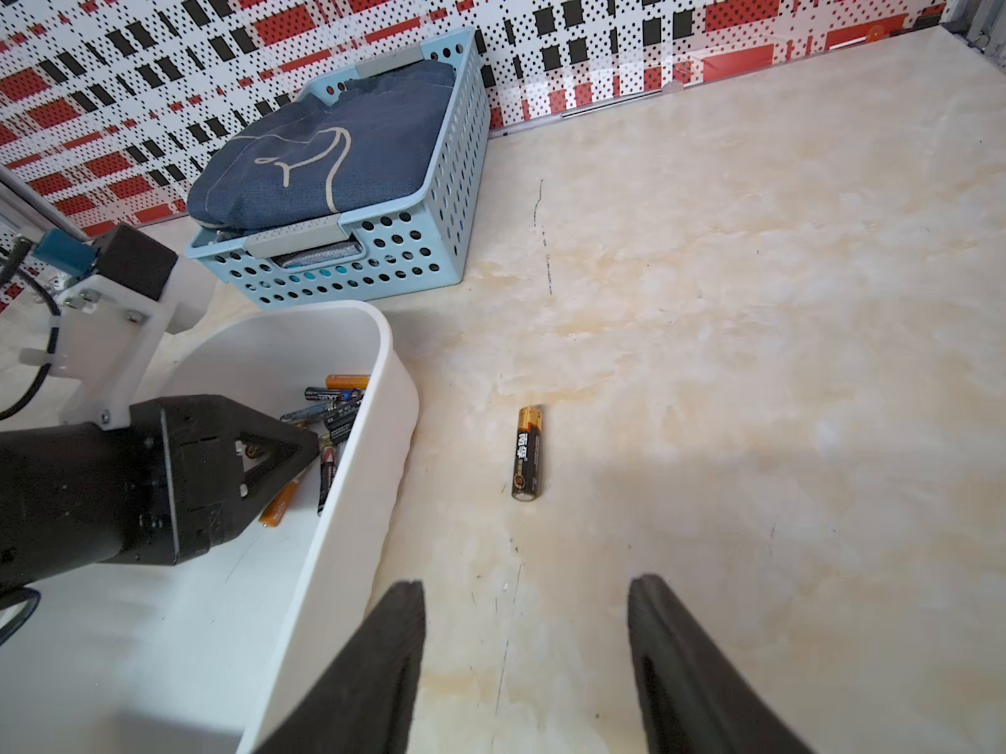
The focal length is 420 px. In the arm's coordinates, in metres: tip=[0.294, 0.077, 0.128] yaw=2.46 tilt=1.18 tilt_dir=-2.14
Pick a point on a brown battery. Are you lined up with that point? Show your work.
Brown battery: pixel (527, 464)
Spot straight below the gripper: (594, 681)
Gap right in the picture ≈ -0.025 m
Gap up in the picture ≈ 0.092 m
Picture right, in the arm's axes = (cos(yaw), sin(yaw)) = (cos(2.46), sin(2.46)) = (-0.777, 0.630)
Picture up, in the arm's axes = (-sin(yaw), cos(yaw)) = (-0.630, -0.777)
Move = gap right × picture right + gap up × picture up = -0.025 × (-0.777, 0.630) + 0.092 × (-0.630, -0.777) = (-0.039, -0.087) m
Goal = tip + move = (0.294, 0.077) + (-0.039, -0.087) = (0.255, -0.010) m
Length of the move = √((-0.039)² + (-0.087)²) = 0.095 m
Lined up (within 0.02 m)? 0.095 ≥ 0.02, so no
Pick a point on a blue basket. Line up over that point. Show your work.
Blue basket: pixel (410, 237)
Spot straight below the gripper: (594, 681)
Gap right in the picture ≈ -0.100 m
Gap up in the picture ≈ 0.249 m
Picture right, in the arm's axes = (cos(yaw), sin(yaw)) = (cos(2.46), sin(2.46)) = (-0.777, 0.630)
Picture up, in the arm's axes = (-sin(yaw), cos(yaw)) = (-0.630, -0.777)
Move = gap right × picture right + gap up × picture up = -0.100 × (-0.777, 0.630) + 0.249 × (-0.630, -0.777) = (-0.079, -0.256) m
Goal = tip + move = (0.294, 0.077) + (-0.079, -0.256) = (0.215, -0.179) m
Length of the move = √((-0.079)² + (-0.256)²) = 0.268 m
Already lined up (within 0.02 m)? 0.268 ≥ 0.02, so no
